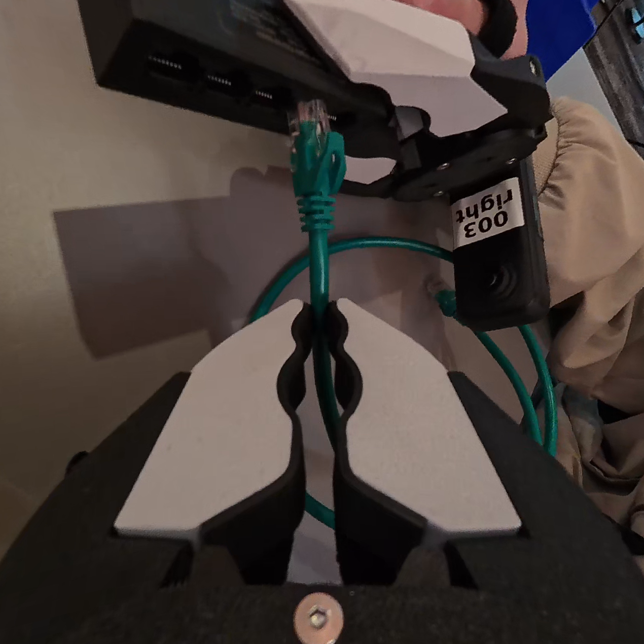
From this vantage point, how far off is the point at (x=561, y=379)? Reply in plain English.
The point at (x=561, y=379) is at a depth of 40.1 cm.
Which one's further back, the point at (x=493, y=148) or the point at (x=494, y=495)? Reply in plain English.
Between the point at (x=493, y=148) and the point at (x=494, y=495), the more distant from the lens is the point at (x=493, y=148).
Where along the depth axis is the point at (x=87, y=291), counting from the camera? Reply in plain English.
From where the picture was taken, the point at (x=87, y=291) is about 17.4 cm away.
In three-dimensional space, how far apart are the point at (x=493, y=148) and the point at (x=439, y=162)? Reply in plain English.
The distance from the point at (x=493, y=148) to the point at (x=439, y=162) is 2.3 cm.
